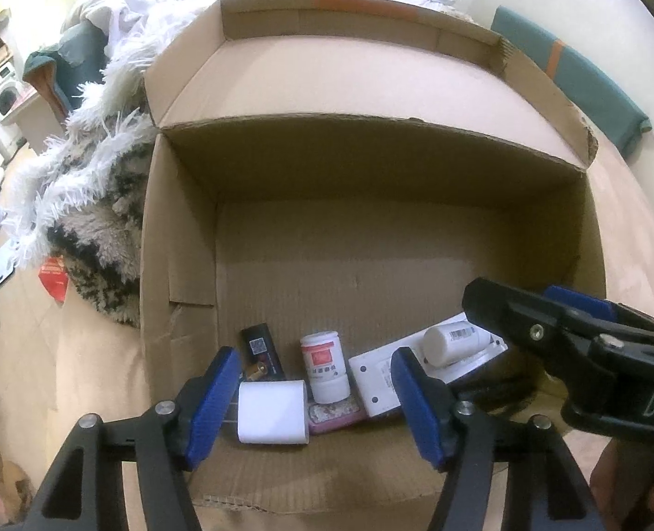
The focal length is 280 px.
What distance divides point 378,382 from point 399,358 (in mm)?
81

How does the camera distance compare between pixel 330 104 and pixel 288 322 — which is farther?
pixel 288 322

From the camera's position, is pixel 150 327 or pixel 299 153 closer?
pixel 150 327

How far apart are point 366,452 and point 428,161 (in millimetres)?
183

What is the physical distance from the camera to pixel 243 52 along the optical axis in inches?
6.49

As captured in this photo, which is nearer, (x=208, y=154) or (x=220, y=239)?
(x=208, y=154)

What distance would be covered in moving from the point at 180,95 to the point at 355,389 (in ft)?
0.730

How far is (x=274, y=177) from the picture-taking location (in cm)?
17.4

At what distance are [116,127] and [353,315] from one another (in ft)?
0.783

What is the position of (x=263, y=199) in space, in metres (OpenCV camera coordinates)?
(-0.048, -0.051, 0.210)

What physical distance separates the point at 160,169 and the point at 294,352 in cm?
15.0

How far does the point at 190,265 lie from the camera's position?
0.503ft

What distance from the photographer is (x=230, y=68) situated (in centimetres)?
14.5

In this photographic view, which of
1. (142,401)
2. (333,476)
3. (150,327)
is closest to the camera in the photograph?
(150,327)

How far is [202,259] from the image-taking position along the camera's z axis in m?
0.174

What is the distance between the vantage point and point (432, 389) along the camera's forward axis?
0.085 metres

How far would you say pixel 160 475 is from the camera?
0.044 metres

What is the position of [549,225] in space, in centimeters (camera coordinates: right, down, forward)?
(19.2, -3.6, 18.9)

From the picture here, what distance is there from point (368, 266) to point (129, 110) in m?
0.229

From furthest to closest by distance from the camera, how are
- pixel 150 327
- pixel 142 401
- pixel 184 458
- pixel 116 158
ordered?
pixel 142 401, pixel 116 158, pixel 150 327, pixel 184 458

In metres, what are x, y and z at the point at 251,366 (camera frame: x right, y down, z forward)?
(-0.054, 0.072, 0.189)

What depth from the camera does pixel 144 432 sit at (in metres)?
0.057

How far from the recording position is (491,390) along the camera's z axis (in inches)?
7.29
